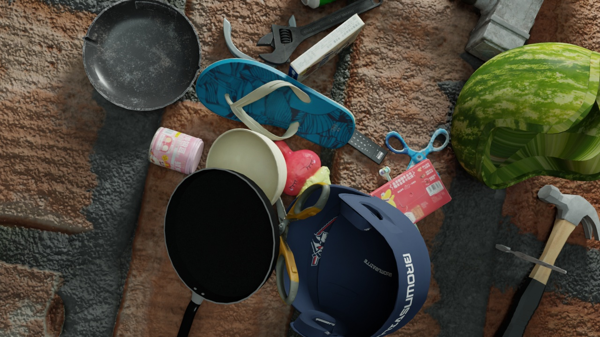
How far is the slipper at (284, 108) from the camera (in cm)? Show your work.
Edge pixels: (198, 77), (355, 123)
True size parallel to the image plane ~ 28.7 cm
Size in the image = sqrt((355 - 198)**2 + (123 - 77)**2) = 164 px
Focal length ~ 430 px
Depth = focal length * true size / size in the image = 430 * 28.7 / 164 = 75.2 cm
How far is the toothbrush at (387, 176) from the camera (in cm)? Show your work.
Edge pixels: (385, 166), (415, 226)
True size parallel to the image plane ~ 12.6 cm
Size in the image = sqrt((415 - 385)**2 + (226 - 166)**2) = 67 px
Depth = focal length * true size / size in the image = 430 * 12.6 / 67 = 80.9 cm
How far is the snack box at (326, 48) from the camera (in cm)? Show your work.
Edge pixels: (289, 76), (362, 20)
True size parallel to the image plane ~ 16.6 cm
Size in the image = sqrt((362 - 289)**2 + (76 - 20)**2) = 92 px
Depth = focal length * true size / size in the image = 430 * 16.6 / 92 = 77.6 cm
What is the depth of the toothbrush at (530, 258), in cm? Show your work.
Edge pixels: (495, 245), (567, 273)
True size parallel to the image plane ~ 13.2 cm
Size in the image = sqrt((567 - 495)**2 + (273 - 245)**2) = 77 px
Depth = focal length * true size / size in the image = 430 * 13.2 / 77 = 73.7 cm
